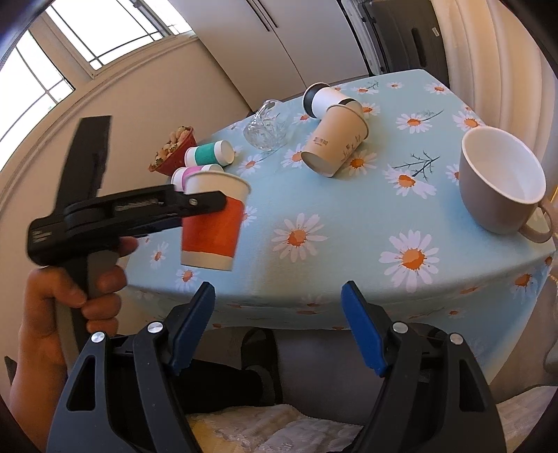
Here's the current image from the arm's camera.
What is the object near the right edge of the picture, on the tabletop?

It is a large white mug with a brownish handle.

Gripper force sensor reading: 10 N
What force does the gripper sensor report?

The gripper sensor reports a force of 10 N.

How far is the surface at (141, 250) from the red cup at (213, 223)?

about 0.382 meters

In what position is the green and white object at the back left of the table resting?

Lying on its side

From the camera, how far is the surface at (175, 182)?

about 0.378 meters

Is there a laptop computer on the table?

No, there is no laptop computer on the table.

